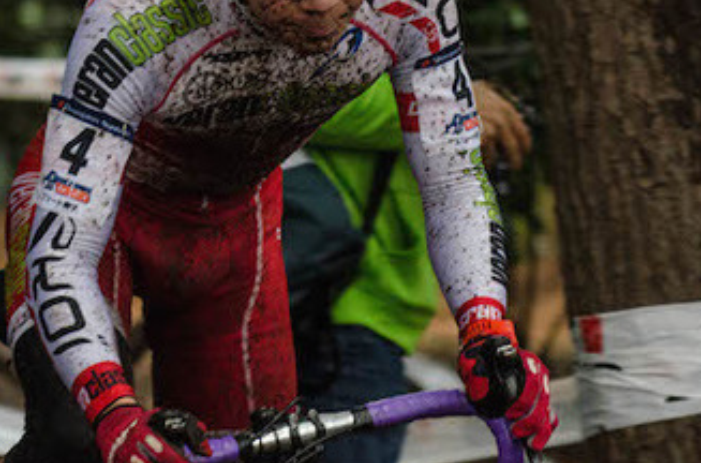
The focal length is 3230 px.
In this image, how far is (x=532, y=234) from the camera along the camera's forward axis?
1434cm

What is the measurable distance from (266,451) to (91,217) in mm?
711

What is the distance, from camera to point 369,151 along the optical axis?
28.3 feet

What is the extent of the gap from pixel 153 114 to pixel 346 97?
478 mm

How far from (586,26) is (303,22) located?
1422 mm

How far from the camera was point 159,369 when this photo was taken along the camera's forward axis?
7734 mm

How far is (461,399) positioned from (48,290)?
0.82 metres

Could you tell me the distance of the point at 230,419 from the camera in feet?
24.9

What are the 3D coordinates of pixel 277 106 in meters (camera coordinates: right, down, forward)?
(-0.15, -0.26, 6.69)

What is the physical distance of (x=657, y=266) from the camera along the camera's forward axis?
715 cm

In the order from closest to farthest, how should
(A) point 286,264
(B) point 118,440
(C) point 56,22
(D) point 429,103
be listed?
(B) point 118,440, (D) point 429,103, (A) point 286,264, (C) point 56,22

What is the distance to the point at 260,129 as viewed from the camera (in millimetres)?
6842

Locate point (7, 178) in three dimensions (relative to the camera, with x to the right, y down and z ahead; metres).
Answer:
(-3.18, -0.49, 29.86)

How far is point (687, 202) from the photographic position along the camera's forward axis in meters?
7.13

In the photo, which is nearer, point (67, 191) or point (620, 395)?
point (67, 191)

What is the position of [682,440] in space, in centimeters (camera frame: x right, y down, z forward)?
(73, 46, 711)

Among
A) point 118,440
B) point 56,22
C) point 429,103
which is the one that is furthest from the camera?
point 56,22

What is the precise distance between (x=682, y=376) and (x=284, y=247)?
1.55m

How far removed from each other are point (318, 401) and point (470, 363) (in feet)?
8.96

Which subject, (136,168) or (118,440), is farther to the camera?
(136,168)

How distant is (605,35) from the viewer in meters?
7.14

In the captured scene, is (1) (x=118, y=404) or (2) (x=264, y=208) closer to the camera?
(1) (x=118, y=404)

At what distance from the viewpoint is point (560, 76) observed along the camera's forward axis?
7.34m
